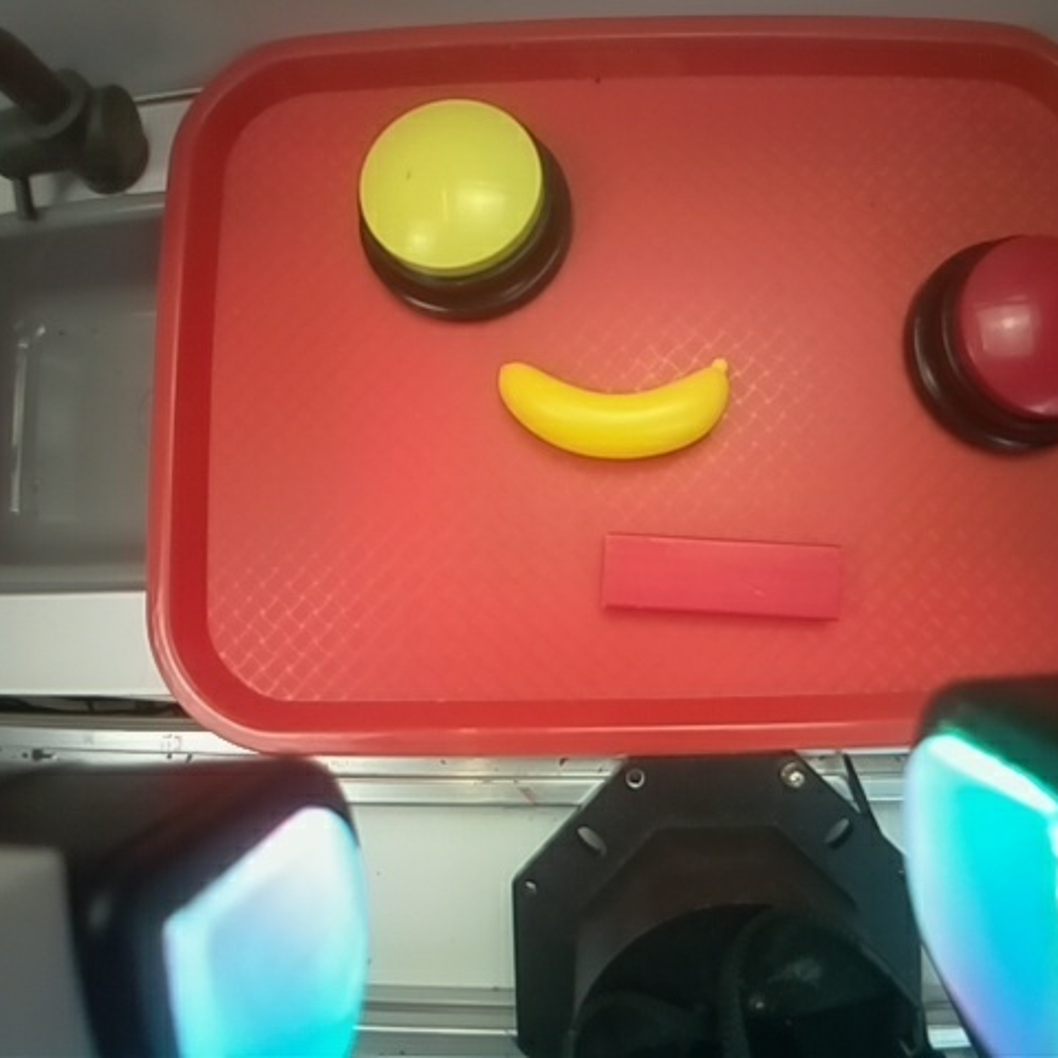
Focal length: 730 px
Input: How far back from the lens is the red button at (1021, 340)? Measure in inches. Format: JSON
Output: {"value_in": 10.7}
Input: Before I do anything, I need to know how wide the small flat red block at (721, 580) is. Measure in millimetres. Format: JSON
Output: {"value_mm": 28}
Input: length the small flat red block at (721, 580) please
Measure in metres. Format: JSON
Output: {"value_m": 0.094}
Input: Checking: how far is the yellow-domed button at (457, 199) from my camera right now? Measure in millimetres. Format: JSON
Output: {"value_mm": 274}
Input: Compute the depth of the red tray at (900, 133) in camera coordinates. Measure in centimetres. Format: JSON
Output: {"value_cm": 31.4}
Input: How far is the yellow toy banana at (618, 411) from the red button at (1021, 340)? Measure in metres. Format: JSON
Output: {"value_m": 0.157}
